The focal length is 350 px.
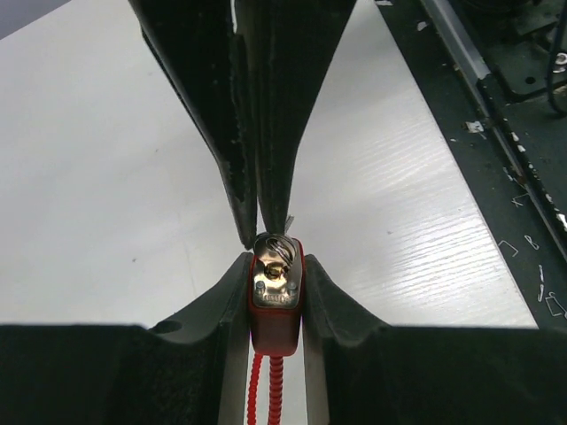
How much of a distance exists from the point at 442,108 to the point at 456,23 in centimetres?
7.3

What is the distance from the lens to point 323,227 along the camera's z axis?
0.922 feet

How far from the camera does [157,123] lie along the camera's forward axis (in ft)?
1.161

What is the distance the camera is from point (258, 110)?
0.077 m

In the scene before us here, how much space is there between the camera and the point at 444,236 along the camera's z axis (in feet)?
0.837

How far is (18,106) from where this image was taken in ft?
1.382

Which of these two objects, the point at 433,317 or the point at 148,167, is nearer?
the point at 433,317

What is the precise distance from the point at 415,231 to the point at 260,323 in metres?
0.185

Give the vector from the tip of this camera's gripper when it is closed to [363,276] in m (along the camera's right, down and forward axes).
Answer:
(0.063, 0.027, 0.114)

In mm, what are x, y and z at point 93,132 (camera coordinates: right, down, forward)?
(-212, -94, 376)

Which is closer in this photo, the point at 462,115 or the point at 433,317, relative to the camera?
the point at 433,317

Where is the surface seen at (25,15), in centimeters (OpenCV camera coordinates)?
(-37.2, -28.9, 48.7)

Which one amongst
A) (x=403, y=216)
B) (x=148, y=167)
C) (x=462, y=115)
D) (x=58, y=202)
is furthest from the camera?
(x=58, y=202)

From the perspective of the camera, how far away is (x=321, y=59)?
0.229 feet

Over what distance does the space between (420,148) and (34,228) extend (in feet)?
1.298

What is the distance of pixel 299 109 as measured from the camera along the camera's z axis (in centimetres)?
7.8

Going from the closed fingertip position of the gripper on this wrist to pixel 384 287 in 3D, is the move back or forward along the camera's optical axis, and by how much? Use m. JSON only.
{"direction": "forward", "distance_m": 0.109}

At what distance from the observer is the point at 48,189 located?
37.4cm

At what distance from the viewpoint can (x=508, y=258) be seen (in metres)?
0.254

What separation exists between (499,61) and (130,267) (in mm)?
360

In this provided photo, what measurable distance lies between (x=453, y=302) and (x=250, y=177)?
21.1cm

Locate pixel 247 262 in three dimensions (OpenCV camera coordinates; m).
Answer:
(-0.014, 0.017, 0.130)

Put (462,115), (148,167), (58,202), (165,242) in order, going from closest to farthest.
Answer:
1. (462,115)
2. (165,242)
3. (148,167)
4. (58,202)

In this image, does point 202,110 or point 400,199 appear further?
point 400,199

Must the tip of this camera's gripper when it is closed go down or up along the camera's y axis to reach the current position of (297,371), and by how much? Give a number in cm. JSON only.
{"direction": "down", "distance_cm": 9.8}

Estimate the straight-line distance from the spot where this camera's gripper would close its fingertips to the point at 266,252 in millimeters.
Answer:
33
